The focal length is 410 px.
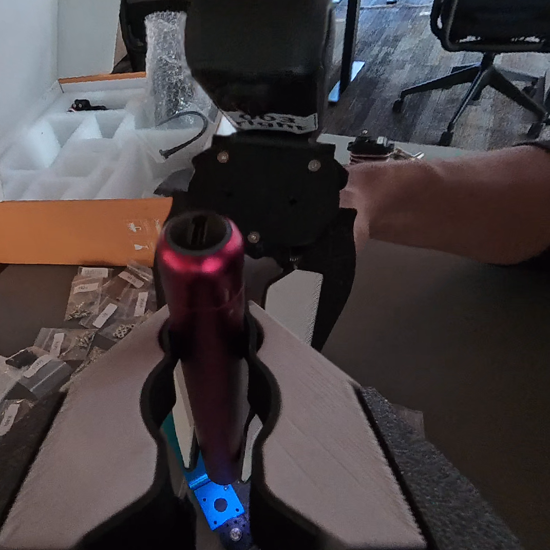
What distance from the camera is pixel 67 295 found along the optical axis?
43.1cm

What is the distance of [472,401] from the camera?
1.114 feet

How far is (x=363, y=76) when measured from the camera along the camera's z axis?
9.212ft

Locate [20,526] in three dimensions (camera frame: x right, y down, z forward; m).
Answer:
(-0.040, 0.040, 0.054)

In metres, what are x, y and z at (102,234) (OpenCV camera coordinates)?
(-0.183, -0.039, 0.430)

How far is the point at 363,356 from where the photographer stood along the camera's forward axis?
371mm

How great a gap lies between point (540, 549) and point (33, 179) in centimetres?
57.9

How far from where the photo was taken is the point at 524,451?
31.0cm

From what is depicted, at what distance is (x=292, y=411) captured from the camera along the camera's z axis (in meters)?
0.09

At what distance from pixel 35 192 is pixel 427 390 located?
1.501 feet

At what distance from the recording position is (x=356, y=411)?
0.09 metres

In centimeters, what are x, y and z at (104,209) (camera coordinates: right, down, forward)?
(-17.1, -6.1, 41.0)

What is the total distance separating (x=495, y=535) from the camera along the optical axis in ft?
0.21

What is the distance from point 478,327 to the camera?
0.40m
